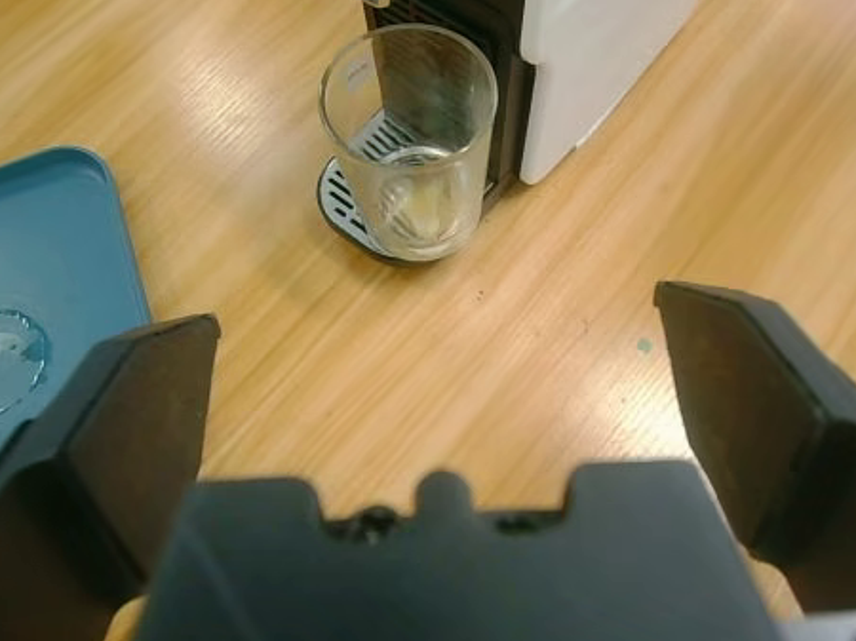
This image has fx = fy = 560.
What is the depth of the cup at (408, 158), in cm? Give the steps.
Real size: about 10.5 cm
Edges: (408, 25), (408, 259)
Size in pixels = 259 - 25 = 234 px
Distance = focal length * real size / size in pixels = 560 * 10.5 / 234 = 25.1 cm
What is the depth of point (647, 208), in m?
0.331
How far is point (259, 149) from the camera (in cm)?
35.3
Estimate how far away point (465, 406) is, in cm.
29.9
